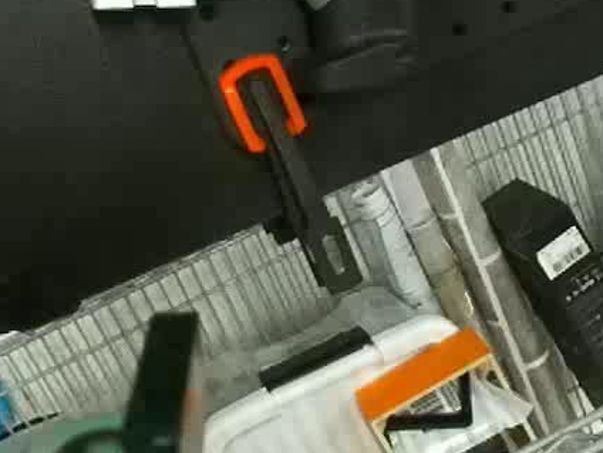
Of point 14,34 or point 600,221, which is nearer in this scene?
point 14,34

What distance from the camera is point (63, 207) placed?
46.3 cm

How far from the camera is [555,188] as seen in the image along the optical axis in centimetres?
126.4

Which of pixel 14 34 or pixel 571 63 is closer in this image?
pixel 14 34

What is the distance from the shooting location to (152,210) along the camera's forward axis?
473 millimetres

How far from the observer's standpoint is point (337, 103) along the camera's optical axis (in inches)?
19.01

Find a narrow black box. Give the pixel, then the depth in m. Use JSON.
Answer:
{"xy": [582, 289], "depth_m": 1.143}

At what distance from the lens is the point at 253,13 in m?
0.449

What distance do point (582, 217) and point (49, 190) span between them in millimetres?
936

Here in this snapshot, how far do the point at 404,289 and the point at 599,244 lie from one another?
0.282 m

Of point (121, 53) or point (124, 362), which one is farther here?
point (124, 362)

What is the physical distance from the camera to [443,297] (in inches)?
47.13

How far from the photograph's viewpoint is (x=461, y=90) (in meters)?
0.498

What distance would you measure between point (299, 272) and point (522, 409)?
14.22 inches

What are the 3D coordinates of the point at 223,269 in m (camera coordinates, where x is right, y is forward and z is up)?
(-0.093, 1.247, -0.052)

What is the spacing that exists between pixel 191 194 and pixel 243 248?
771 mm

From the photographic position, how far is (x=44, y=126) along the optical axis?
0.450 meters

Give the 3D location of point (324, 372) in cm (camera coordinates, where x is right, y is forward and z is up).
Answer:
(2.4, 104.3, -14.6)
